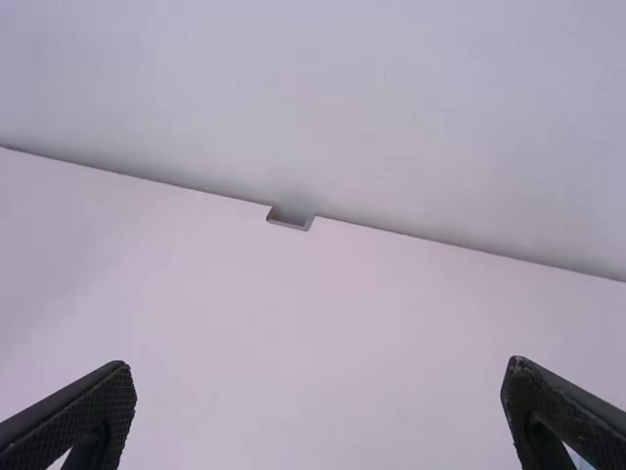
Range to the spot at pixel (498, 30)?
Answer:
12.9in
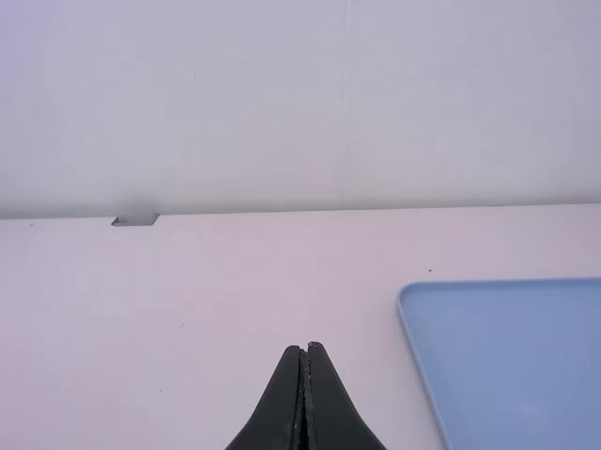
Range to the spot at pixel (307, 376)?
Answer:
3.0in
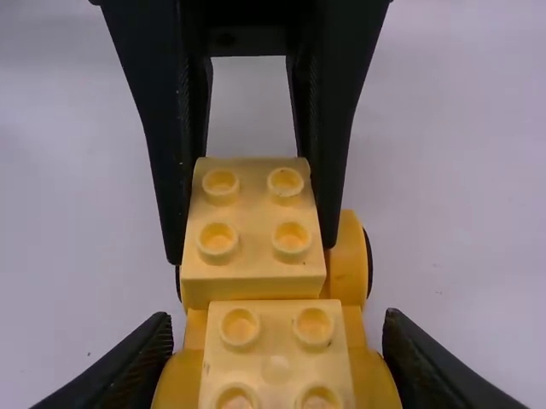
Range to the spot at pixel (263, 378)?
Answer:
2.6in
